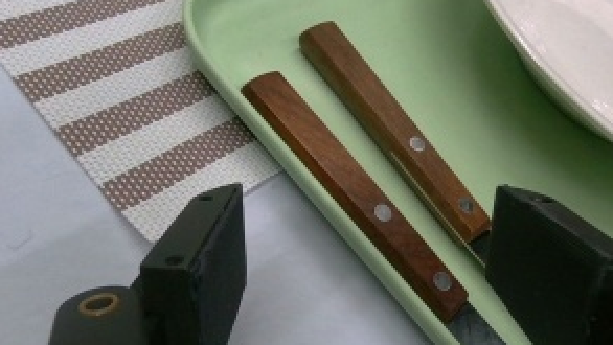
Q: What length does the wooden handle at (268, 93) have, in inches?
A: 3.8 inches
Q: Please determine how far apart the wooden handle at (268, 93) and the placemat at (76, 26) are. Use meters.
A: 0.072 meters
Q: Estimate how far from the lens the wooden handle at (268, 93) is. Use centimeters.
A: 14.9 centimeters
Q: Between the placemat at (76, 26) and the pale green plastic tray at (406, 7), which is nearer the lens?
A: The placemat
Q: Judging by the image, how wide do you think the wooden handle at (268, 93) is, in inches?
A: 0.5 inches
